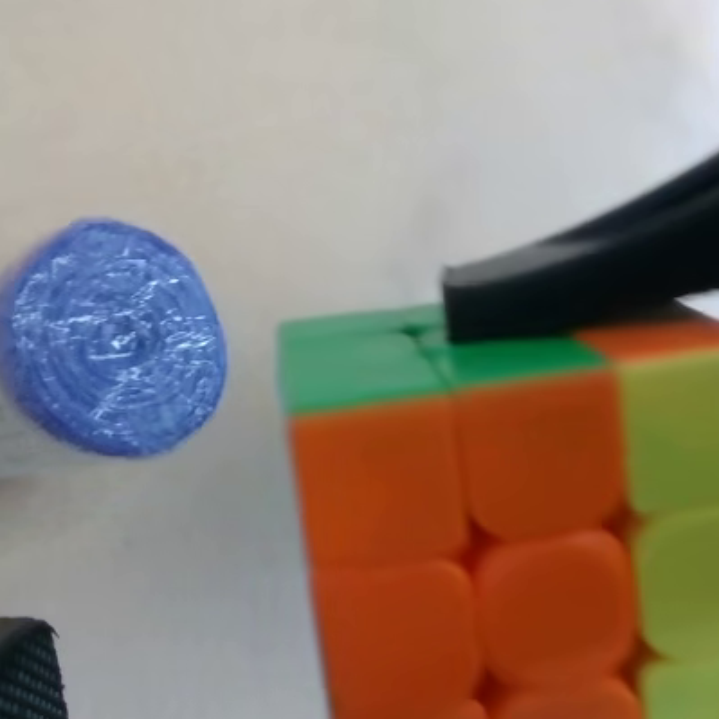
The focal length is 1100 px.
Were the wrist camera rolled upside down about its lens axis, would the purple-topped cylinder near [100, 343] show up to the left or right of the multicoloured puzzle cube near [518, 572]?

right

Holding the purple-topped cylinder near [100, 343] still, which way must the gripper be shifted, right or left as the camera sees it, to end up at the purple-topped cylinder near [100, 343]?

left

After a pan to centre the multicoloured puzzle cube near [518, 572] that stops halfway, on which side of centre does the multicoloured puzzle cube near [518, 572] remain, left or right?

right

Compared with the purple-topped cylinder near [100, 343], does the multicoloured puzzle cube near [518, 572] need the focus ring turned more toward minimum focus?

yes

